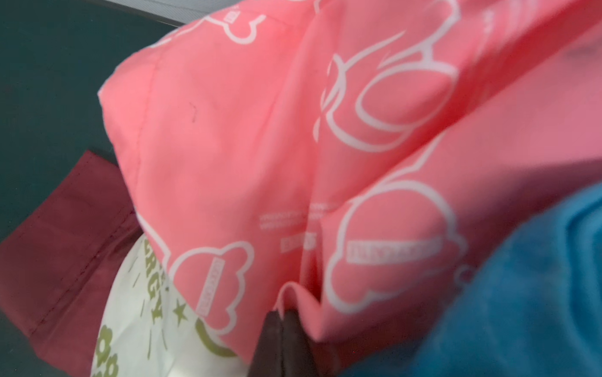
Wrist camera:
(1) Guess how far point (5, 196) is from the lens.
Solution: 7.1 inches
(2) Looking at this photo, what's the depth of the coral-pink doodle-print cloth at (301, 113)?
Solution: 4.3 inches
(3) Under 10 inches from the camera, point (146, 365)?
Solution: yes
(4) I want to know how far point (76, 273) is from the coral-pink doodle-print cloth at (301, 113).
Solution: 6.8 inches
(5) I'd like the distance from the camera to point (76, 273).
Solution: 6.9 inches
(6) How far is point (144, 199) from where the picture was taken?
Solution: 3.9 inches
